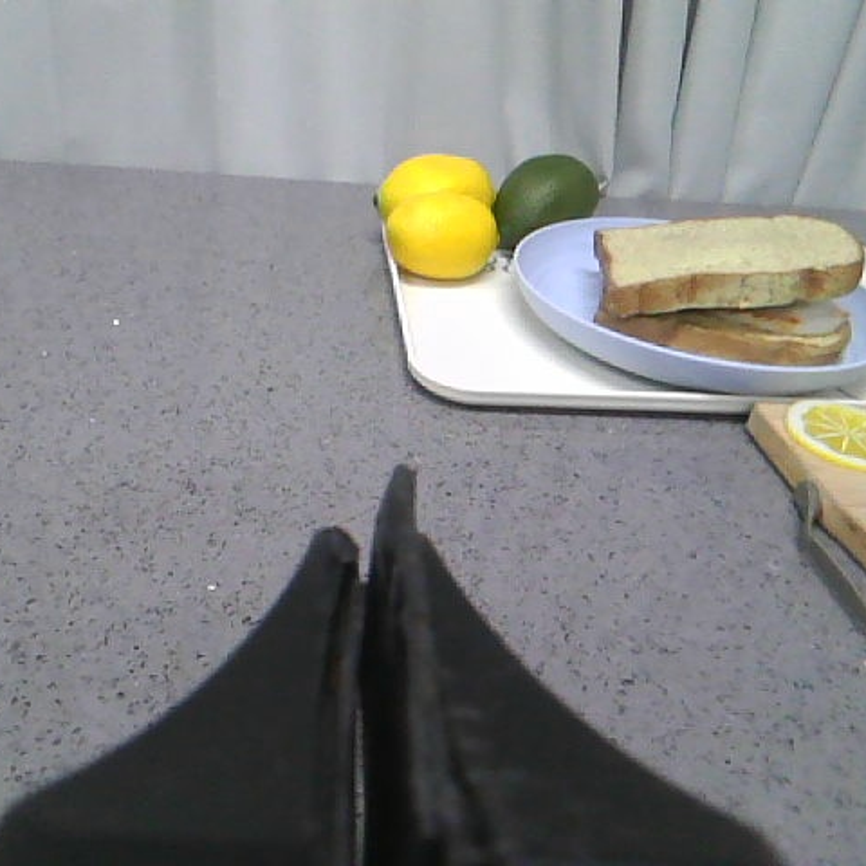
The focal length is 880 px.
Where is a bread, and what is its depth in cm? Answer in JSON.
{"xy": [737, 262], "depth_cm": 49.6}
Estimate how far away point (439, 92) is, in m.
0.737
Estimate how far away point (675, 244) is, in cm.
53.5
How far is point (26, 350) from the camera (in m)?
0.472
